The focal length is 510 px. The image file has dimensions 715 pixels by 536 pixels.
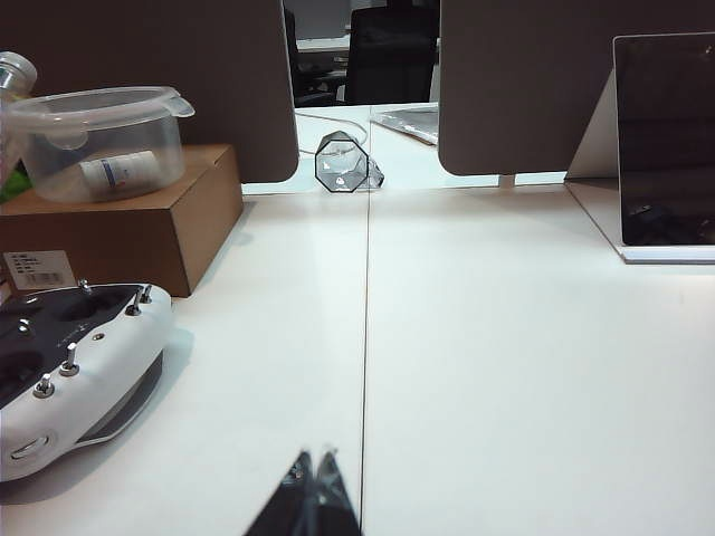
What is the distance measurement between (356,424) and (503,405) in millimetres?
99

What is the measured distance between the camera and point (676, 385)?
35.2 cm

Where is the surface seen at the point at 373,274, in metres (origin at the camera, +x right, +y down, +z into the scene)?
(0.007, 0.005, 0.515)

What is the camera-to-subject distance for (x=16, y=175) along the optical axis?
1.670ft

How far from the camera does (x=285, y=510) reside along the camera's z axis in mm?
80

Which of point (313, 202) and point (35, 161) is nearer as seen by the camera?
point (35, 161)

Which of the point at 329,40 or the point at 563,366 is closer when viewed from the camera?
the point at 563,366

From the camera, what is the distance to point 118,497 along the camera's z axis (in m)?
0.288

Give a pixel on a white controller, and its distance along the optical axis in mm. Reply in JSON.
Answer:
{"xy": [67, 370], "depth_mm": 291}

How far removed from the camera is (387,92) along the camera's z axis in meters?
2.388

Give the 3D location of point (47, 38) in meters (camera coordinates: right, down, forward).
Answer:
(-0.389, -0.281, 0.618)

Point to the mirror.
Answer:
(669,146)

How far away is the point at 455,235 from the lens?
23.36 inches

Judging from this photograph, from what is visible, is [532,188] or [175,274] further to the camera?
[532,188]

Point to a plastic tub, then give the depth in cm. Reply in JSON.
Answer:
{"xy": [106, 139], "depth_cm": 45.0}

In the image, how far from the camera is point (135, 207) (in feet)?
1.483

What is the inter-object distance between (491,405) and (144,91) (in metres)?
0.470

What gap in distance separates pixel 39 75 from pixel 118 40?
0.116 meters

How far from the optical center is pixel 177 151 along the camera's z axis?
519 mm

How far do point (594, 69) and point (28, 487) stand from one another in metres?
0.709
